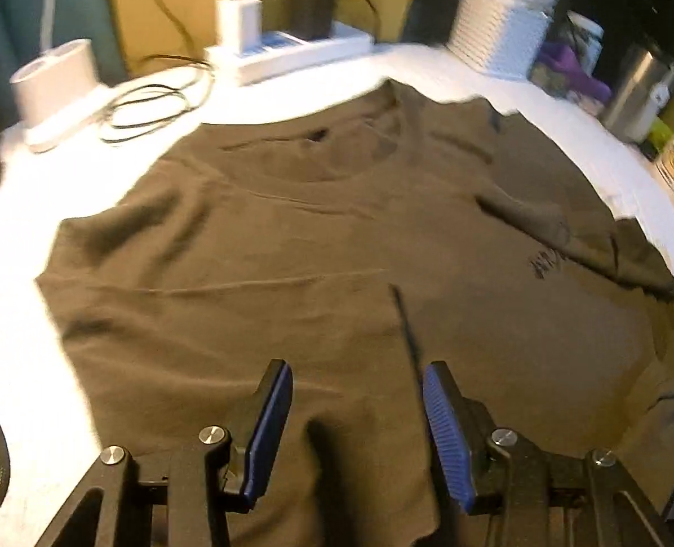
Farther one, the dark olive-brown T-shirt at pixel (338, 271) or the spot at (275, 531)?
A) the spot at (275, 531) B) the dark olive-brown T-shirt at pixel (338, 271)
B)
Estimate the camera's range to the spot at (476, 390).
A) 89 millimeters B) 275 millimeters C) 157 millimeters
C)
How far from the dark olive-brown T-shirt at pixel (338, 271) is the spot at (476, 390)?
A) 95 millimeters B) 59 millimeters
A)
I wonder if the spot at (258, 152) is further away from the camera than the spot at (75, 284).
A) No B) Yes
B)
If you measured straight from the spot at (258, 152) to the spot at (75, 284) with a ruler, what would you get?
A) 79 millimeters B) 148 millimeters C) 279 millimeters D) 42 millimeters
B)
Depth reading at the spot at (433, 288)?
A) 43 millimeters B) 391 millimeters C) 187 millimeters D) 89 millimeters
C)
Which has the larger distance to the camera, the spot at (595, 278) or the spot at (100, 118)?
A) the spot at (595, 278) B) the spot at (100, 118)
B)
